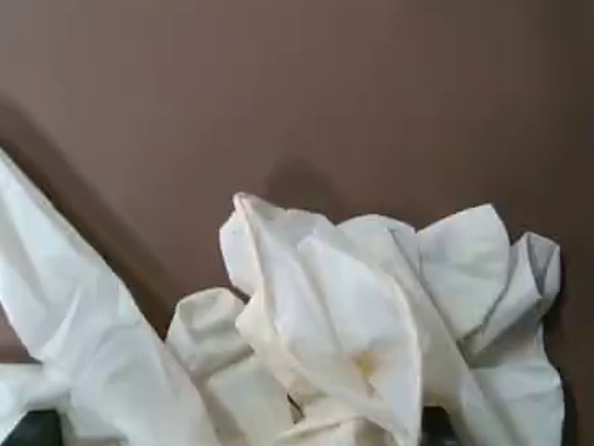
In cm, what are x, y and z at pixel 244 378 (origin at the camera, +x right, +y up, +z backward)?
(-1.3, -3.8, -15.5)

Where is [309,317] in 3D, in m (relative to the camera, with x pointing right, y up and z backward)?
(0.003, -0.021, -0.145)

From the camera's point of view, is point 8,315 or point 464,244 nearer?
point 8,315

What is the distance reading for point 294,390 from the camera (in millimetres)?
153

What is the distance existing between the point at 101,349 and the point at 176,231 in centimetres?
3.4

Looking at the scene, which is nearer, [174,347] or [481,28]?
[174,347]

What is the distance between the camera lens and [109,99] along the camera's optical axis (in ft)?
0.51

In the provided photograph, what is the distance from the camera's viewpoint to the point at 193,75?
0.16 m

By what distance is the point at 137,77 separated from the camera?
6.14 inches

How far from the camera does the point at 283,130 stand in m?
0.16

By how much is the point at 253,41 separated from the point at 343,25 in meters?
0.03

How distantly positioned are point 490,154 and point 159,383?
106 millimetres

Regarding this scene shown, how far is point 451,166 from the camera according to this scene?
17.3 centimetres

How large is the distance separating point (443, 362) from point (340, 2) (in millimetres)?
96

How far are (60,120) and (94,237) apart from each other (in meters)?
0.03

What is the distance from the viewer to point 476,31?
17.4cm

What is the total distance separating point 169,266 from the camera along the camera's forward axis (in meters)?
0.16

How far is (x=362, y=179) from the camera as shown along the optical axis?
168 millimetres

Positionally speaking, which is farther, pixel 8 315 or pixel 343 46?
pixel 343 46

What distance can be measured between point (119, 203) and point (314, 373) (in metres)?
0.06

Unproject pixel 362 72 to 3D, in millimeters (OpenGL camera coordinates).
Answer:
(17, 41, -168)
